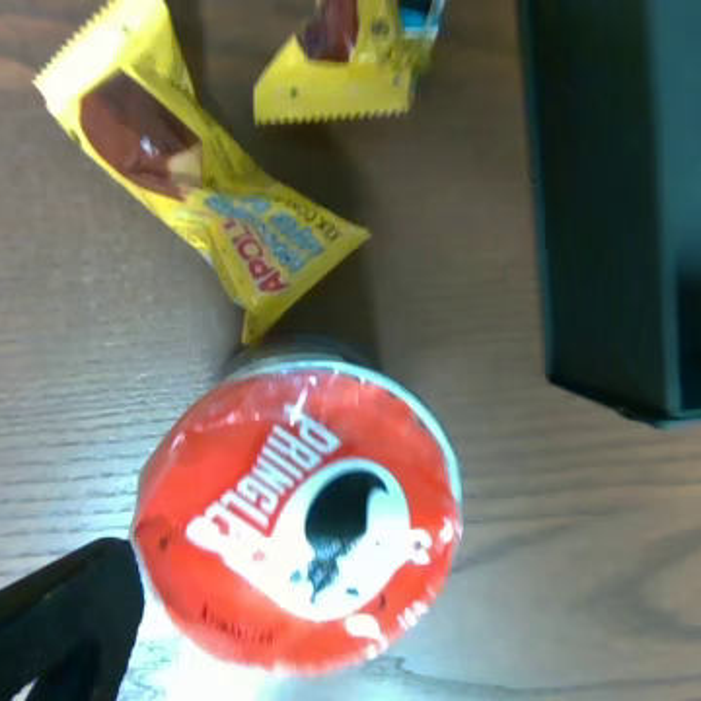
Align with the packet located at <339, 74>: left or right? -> left
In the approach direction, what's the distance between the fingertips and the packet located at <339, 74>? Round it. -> about 0.15 m
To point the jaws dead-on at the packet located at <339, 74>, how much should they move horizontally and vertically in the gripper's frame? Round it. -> 0.03 m left; 0.06 m up
